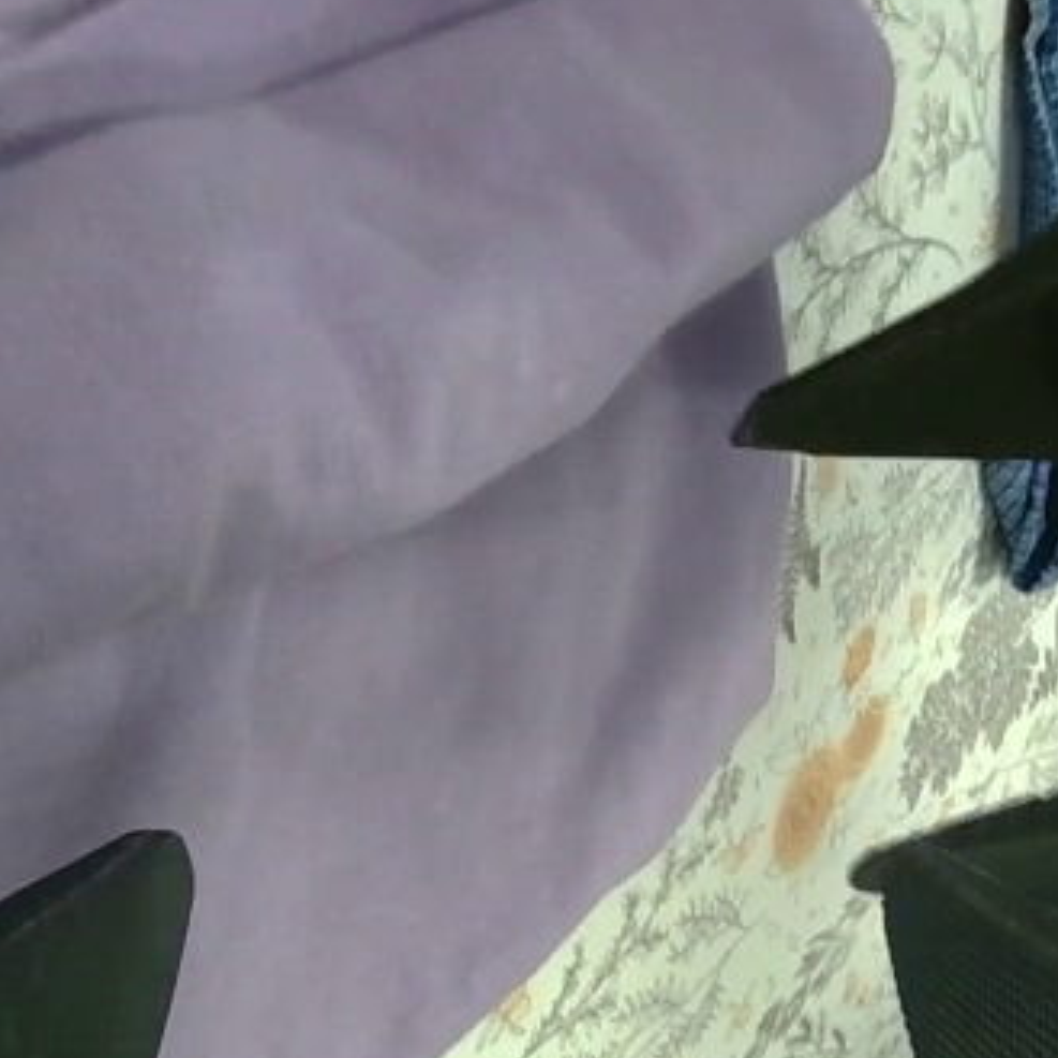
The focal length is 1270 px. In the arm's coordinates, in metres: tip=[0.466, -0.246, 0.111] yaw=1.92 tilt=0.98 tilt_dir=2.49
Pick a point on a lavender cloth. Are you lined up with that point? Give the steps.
Lavender cloth: at (117, 397)
Where the gripper would land if lowered vertically: (181, 715)
Error right in the picture ≈ -0.031 m
Error up in the picture ≈ 0.056 m
Picture right, in the arm's axes = (cos(yaw), sin(yaw)) = (cos(1.92), sin(1.92)) = (-0.342, 0.940)
Picture up, in the arm's axes = (-sin(yaw), cos(yaw)) = (-0.940, -0.342)
Move = error right * picture right + error up * picture up = -0.031 * (-0.342, 0.940) + 0.056 * (-0.940, -0.342) = (-0.042, -0.048) m
Target = tip + move = (0.466, -0.246) + (-0.042, -0.048) = (0.424, -0.294) m
Distance to move = sqrt((-0.042)^2 + (-0.048)^2) = 0.064 m
Lined up (within 0.02 m)? 0.064 >= 0.02, so no
